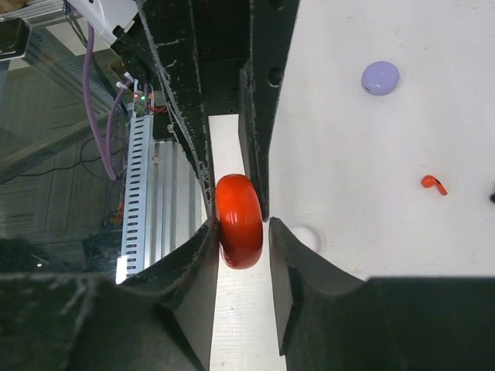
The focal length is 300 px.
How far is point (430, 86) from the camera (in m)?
0.42
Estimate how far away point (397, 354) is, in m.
0.04
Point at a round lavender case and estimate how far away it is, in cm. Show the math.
Position in the image: (380, 75)
Opposite edges: (361, 78), (398, 78)
Size in the image = 398 - 361 = 37 px
Actual size ≈ 4.9 cm
Depth = focal length × actual size / size in the image = 300 × 4.9 / 37 = 39.7 cm
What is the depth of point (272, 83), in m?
0.15
